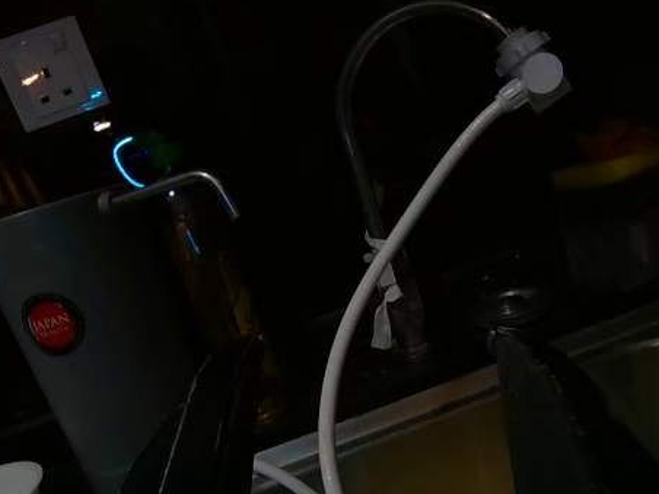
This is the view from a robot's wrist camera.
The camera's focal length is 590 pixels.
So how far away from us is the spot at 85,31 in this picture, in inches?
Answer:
Somewhere near 21.2 in.
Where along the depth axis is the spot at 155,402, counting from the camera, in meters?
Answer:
That's 0.452 m.
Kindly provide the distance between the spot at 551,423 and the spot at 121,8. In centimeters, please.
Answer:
Just about 56.4 cm.
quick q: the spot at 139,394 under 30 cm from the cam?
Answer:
No.
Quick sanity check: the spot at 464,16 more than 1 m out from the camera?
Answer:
No.
